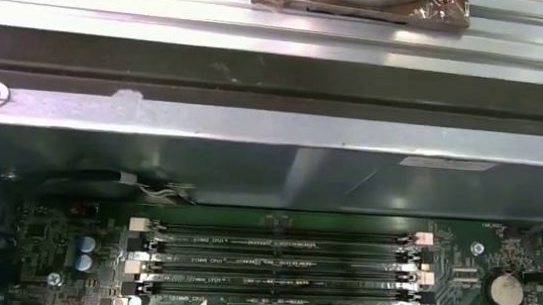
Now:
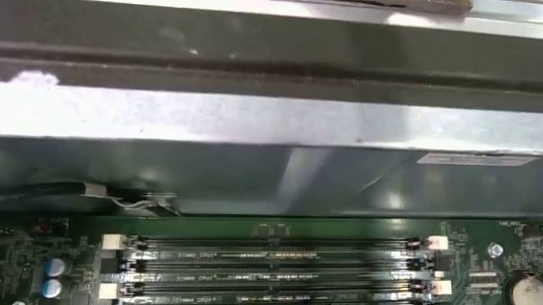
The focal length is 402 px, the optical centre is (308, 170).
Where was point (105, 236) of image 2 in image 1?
[132, 219]
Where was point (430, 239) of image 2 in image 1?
[417, 235]
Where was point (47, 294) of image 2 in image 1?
[79, 267]
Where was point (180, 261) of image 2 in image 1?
[195, 244]
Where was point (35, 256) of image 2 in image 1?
[69, 234]
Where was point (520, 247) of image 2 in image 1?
[500, 247]
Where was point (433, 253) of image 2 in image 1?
[420, 249]
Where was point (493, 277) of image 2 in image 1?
[474, 272]
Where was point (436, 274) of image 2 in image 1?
[422, 266]
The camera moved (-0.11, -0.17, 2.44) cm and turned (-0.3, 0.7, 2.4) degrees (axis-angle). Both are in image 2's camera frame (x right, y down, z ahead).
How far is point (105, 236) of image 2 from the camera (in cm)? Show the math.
Same point in image 1: (132, 219)
Lens distortion: small
With the camera's turn undone = (132, 219) rotated by (0.3, -0.7, -2.4) degrees = (128, 225)
Parallax in x = 128 - 105 = 23 px
Pixels from centre = 128 - 308 = -180 px
Depth = (focal length * move right - pixels from centre * move ahead) / parallax = (402 * (-0.11) - (-180) * 2.44) / 23 = (-44.22 - (-439.2)) / 23 = 394.98 / 23 = 17.2 cm
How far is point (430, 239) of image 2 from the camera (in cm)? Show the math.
Same point in image 1: (417, 235)
Lens distortion: small
With the camera's turn undone = (417, 235) rotated by (0.3, -0.7, -2.4) degrees = (414, 228)
Parallax in x = 414 - 430 = -16 px
Pixels from centre = 414 - 308 = 106 px
Depth = (focal length * move right - pixels from centre * move ahead) / parallax = (402 * (-0.11) - 106 * 2.44) / (-16) = (-44.22 - 258.64) / (-16) = -302.86 / (-16) = 18.9 cm
